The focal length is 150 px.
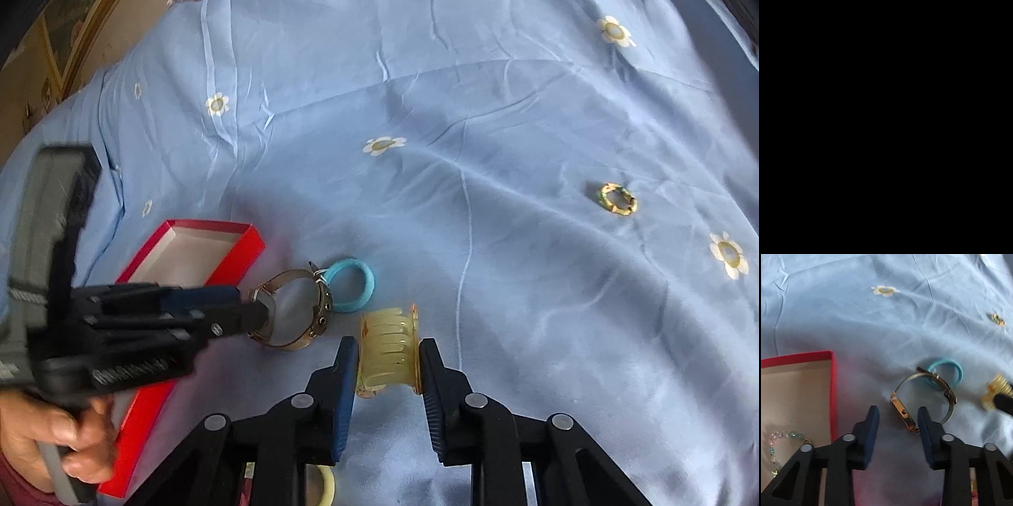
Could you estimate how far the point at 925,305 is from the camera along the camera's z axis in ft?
0.64

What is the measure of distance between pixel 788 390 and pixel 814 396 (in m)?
0.04

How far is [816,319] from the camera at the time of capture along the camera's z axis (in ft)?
0.58

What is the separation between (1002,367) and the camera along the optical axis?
0.476 feet

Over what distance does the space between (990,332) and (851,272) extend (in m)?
0.27

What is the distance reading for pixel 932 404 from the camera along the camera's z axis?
0.452 feet

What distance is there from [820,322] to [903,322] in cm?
11.4

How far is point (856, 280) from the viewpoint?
22.3 cm

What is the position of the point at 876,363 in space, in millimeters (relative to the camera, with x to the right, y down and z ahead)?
(-11, -18, 157)

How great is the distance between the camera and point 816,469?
6.3 centimetres

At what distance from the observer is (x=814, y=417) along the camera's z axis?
0.13 meters

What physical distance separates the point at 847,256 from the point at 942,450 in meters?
0.34

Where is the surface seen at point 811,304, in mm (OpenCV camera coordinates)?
(-130, -125, 198)

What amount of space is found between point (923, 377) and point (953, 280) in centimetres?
25.7

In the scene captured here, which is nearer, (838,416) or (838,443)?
(838,443)

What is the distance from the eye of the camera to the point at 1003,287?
25.7 cm

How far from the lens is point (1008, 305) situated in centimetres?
26.0

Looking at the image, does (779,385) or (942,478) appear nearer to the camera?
(942,478)

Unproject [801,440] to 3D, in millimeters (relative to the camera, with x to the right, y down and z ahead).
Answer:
(-86, 60, 118)

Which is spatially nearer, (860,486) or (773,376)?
(860,486)

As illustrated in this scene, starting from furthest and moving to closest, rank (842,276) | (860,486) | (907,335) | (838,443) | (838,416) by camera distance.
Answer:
1. (842,276)
2. (907,335)
3. (838,416)
4. (860,486)
5. (838,443)

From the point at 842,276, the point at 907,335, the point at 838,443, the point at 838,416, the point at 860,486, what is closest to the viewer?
the point at 838,443

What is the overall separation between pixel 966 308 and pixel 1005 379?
14.9 cm
